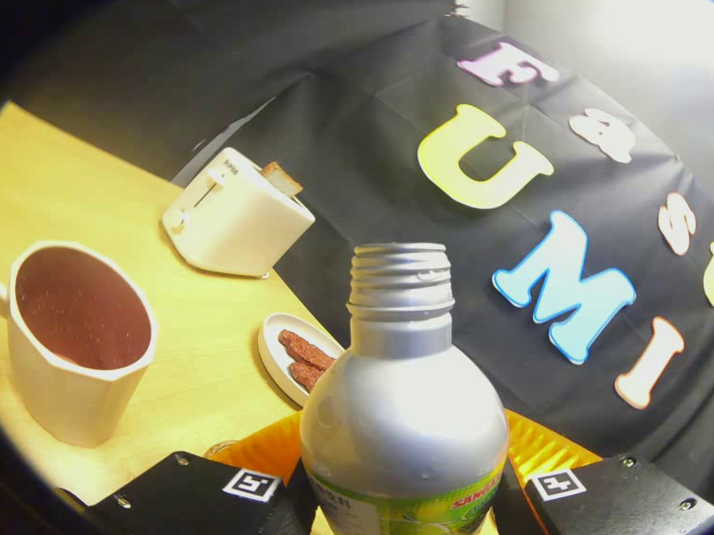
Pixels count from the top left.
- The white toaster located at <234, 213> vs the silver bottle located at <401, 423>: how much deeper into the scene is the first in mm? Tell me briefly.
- My estimate is 304 millimetres.
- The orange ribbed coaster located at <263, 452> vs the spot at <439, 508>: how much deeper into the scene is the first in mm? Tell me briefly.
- My estimate is 30 millimetres.
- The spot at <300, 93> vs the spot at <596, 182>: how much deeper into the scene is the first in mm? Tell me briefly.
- My estimate is 218 millimetres.
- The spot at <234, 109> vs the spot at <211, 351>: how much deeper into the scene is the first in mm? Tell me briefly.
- My estimate is 591 millimetres.
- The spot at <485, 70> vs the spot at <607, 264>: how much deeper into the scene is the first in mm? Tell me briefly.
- My estimate is 186 millimetres.
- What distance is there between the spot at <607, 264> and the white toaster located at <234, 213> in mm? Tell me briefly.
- Straight line: 829 millimetres.
